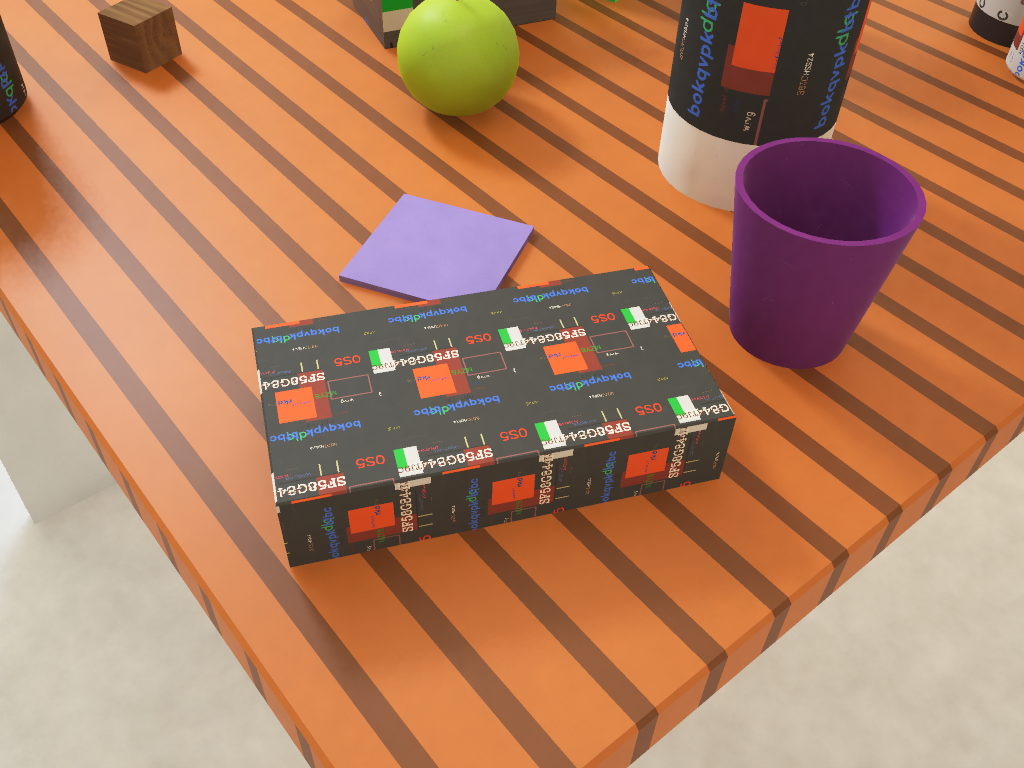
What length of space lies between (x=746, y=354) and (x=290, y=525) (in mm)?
216

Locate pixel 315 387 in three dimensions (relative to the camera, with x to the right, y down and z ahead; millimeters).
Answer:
(-73, 1, 369)

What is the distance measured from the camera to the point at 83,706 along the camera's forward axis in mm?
1283

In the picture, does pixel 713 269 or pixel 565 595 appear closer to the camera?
pixel 565 595

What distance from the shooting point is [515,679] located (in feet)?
1.08

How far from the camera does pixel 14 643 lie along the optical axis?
1.34m

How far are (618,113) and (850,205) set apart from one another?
0.621 ft

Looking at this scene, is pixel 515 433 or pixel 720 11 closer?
pixel 515 433

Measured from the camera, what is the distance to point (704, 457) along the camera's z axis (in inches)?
14.87

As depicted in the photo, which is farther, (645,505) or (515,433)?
(645,505)

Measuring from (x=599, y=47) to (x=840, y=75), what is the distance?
0.20 metres

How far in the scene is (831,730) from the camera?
1288 mm

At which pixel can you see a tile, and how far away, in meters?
[436, 252], 0.481 meters

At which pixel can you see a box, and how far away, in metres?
(482, 411), 0.363 metres

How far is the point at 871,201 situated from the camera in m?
0.43

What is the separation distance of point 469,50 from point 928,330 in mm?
273

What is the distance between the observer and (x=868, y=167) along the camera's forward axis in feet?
1.38

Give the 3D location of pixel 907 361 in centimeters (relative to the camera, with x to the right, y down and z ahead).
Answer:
(17.6, -1.0, 44.2)

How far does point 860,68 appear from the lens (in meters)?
0.63
